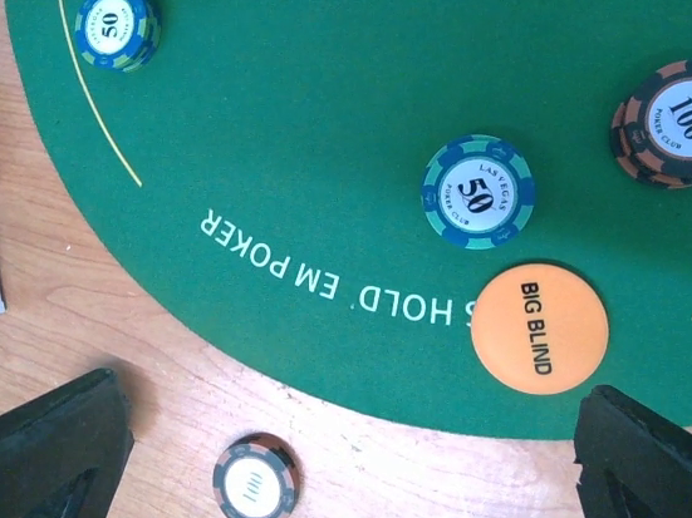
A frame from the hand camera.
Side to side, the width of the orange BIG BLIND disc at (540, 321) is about 4.8cm.
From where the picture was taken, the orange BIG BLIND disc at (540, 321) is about 18.3cm away.
